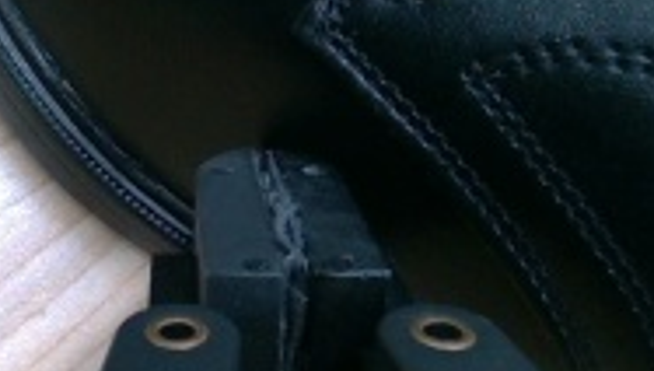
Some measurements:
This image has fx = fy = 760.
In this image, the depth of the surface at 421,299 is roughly ninety-six millimetres.
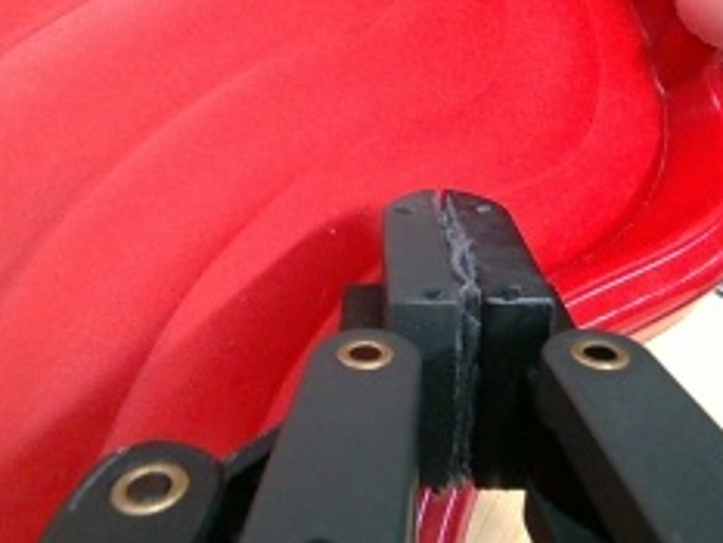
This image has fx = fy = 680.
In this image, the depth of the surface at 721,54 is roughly one hundred fifty-six millimetres.
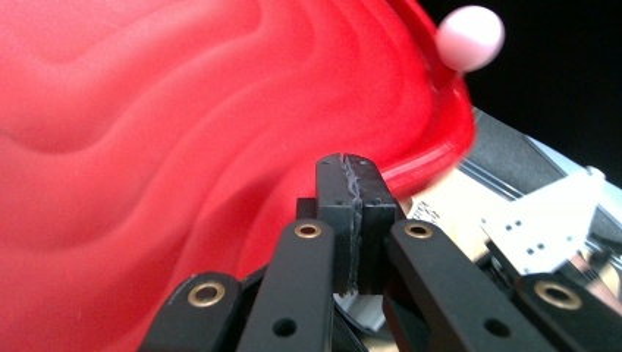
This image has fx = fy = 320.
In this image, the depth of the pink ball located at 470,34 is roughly one hundred fifty-three millimetres.
